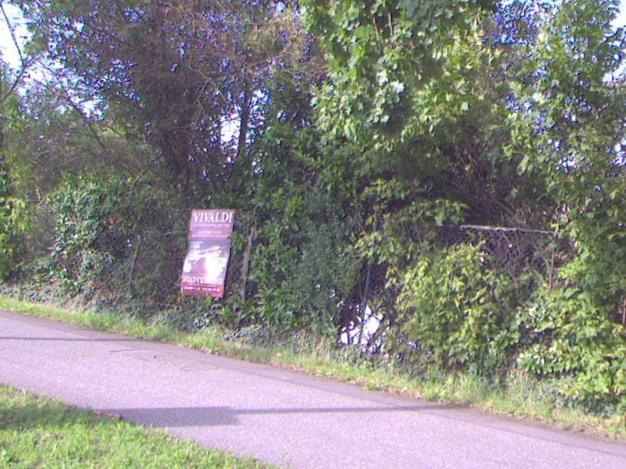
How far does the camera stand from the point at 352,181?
9383 mm

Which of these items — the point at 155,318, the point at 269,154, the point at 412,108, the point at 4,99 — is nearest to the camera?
the point at 412,108

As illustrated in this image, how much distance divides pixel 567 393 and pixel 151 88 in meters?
6.70

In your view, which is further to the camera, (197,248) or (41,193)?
(41,193)

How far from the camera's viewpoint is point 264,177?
38.9 feet

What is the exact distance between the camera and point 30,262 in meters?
13.5

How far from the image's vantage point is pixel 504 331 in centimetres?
770

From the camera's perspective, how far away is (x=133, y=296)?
1134 centimetres

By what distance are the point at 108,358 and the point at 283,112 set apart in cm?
379

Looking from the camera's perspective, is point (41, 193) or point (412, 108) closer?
point (412, 108)

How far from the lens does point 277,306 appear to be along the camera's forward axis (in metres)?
9.69

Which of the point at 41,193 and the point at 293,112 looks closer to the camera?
the point at 293,112

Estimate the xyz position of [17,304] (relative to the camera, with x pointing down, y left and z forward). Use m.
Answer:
(1.13, 4.80, 12.70)

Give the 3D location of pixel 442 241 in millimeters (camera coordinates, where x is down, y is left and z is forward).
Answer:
(84, -1692, 9578)

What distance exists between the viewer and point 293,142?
32.4 feet

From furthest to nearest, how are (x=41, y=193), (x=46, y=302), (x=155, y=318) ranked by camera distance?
1. (x=41, y=193)
2. (x=46, y=302)
3. (x=155, y=318)

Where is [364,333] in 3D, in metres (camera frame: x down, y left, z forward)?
(1.16, -0.64, 8.95)

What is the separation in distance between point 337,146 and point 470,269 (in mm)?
2586

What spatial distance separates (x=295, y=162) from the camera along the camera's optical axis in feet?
33.5

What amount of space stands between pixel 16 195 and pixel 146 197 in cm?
353

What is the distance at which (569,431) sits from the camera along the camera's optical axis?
6532 mm

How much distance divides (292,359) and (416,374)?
1655mm

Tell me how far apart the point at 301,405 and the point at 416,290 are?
187cm
